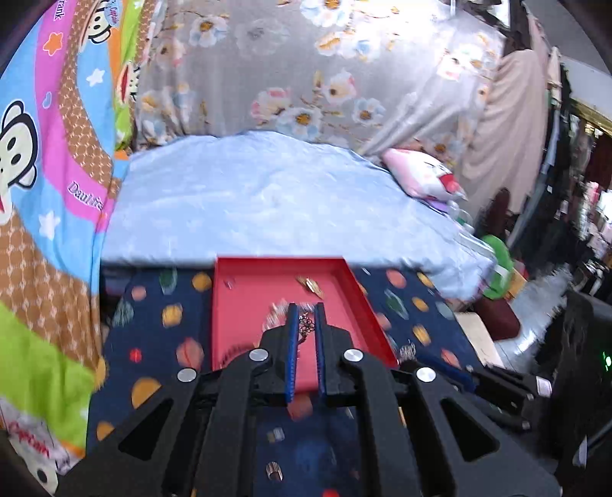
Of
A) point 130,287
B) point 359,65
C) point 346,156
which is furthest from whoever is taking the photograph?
point 346,156

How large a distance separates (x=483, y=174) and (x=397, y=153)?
1.829 ft

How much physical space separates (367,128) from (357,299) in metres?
0.987

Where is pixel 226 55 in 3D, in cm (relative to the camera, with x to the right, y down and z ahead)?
(-33.1, -80.7, 69.2)

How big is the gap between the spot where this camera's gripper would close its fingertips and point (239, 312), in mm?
262

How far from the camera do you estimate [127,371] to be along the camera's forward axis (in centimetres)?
22.4

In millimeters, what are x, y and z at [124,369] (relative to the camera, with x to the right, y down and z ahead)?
(-256, 170, 223)

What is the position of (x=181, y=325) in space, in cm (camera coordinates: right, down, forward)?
(-19.3, 11.9, 31.3)

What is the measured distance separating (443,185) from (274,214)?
2.742 feet

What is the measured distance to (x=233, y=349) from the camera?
0.993ft

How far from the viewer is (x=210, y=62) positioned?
698 mm

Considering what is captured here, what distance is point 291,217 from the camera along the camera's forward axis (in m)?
0.568

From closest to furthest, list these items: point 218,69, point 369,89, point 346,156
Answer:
1. point 218,69
2. point 369,89
3. point 346,156

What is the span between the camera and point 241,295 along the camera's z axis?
390mm

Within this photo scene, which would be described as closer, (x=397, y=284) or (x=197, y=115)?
(x=397, y=284)

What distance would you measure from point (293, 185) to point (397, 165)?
0.608 meters

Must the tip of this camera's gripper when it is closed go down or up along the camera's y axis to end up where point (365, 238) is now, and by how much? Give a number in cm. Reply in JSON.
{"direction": "up", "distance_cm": 6.0}

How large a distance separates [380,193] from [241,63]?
811 millimetres

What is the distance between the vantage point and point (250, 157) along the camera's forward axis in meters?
0.867

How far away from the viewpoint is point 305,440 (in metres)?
0.218

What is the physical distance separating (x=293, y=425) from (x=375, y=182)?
96.2 centimetres

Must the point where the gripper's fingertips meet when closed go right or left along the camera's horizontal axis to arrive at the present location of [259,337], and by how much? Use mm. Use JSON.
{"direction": "left", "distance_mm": 70}

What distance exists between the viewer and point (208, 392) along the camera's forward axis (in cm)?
6.0

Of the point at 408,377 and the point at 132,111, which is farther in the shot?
the point at 132,111

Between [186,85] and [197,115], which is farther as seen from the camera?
[197,115]

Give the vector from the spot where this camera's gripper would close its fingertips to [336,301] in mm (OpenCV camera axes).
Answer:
(56, 63, 293)

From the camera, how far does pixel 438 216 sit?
871mm
